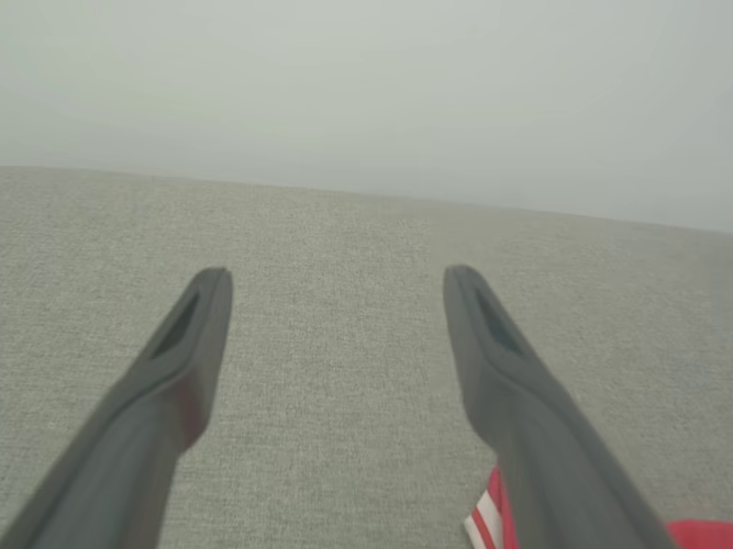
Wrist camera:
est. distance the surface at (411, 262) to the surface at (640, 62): 41.8 cm
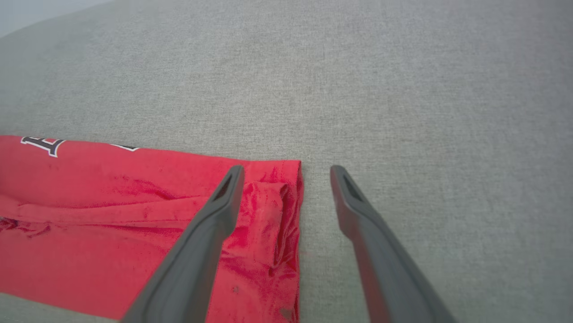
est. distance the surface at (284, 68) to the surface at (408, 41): 12.4 cm
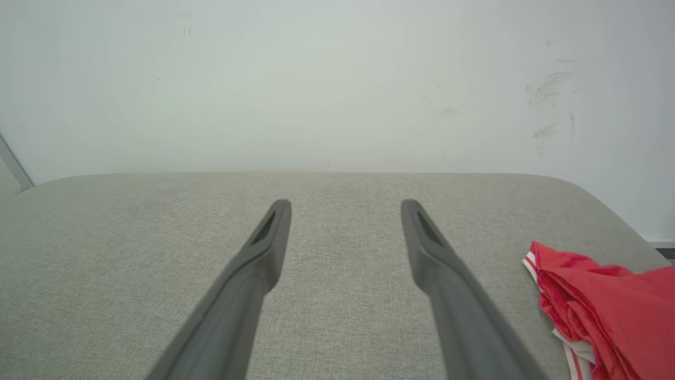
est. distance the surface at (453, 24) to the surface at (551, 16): 17.7 cm
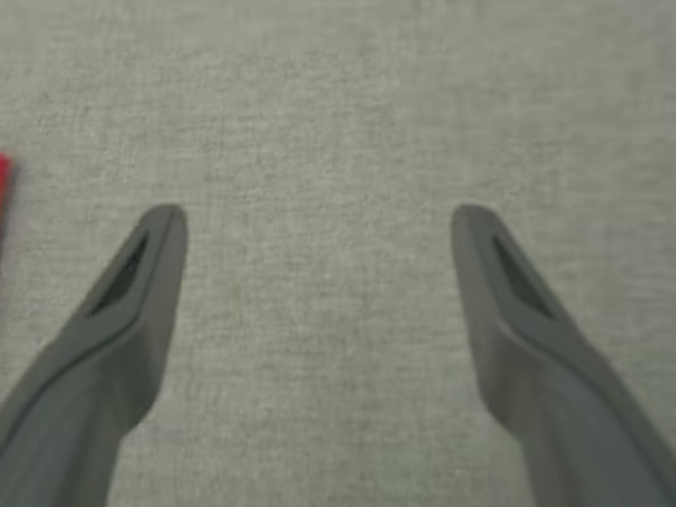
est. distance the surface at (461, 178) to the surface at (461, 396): 5.6 cm
